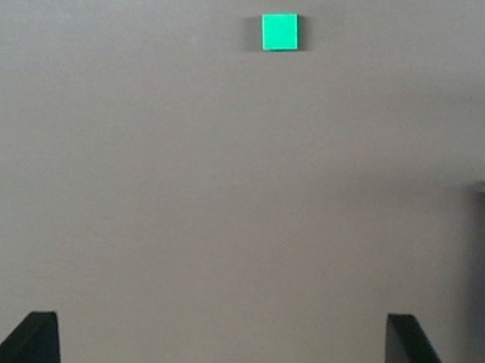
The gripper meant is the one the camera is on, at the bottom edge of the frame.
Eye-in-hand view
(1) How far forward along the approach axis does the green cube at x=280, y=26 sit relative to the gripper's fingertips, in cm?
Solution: Measured along the approach axis, the fingertips are short of the green cube at x=280, y=26 by 41.4 cm.
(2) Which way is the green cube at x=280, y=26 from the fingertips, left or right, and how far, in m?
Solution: The TCP must translate sideways to align with the green cube at x=280, y=26, by 0.032 m right.
